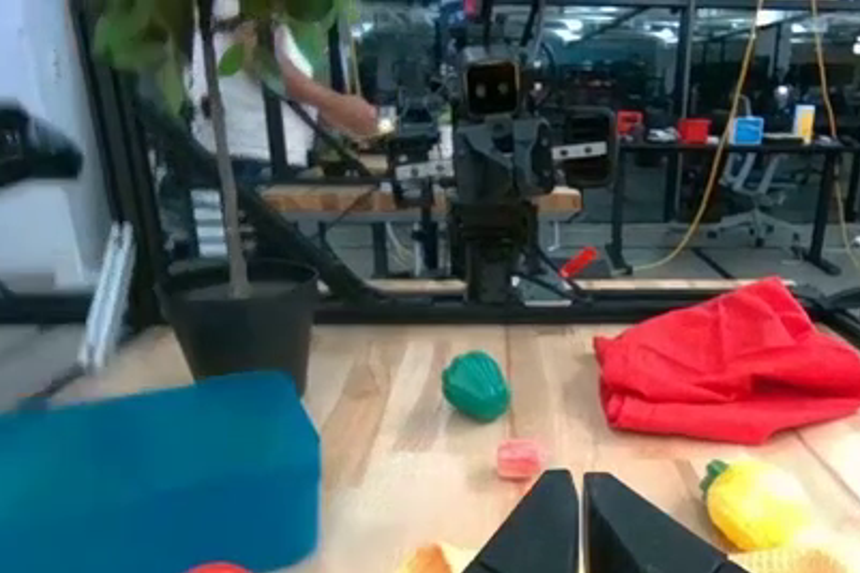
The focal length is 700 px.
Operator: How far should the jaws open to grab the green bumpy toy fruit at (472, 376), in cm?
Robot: 5.3 centimeters
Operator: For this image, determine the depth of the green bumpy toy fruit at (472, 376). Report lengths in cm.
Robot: 52.3 centimeters
